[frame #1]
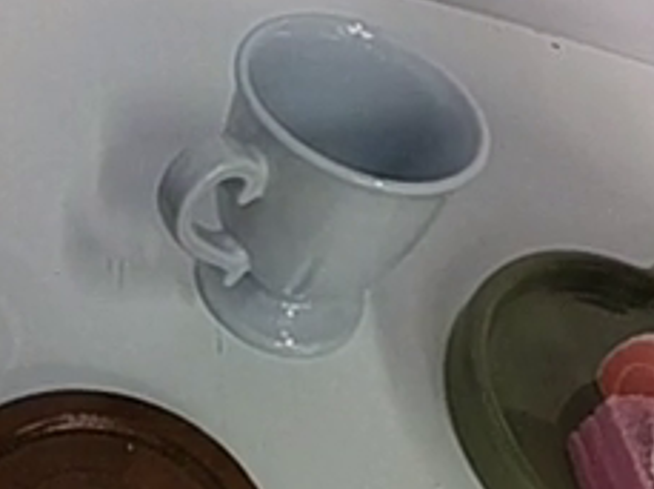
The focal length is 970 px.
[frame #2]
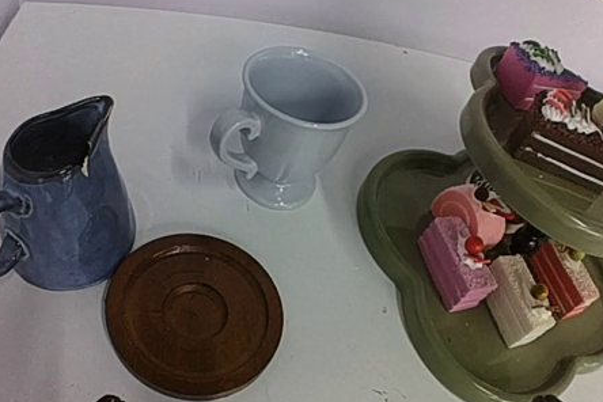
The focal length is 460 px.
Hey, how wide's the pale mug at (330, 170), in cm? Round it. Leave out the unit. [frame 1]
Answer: 7
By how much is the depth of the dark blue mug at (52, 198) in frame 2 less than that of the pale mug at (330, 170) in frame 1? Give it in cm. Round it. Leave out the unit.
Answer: 7
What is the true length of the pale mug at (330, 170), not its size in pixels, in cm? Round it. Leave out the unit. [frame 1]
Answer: 12
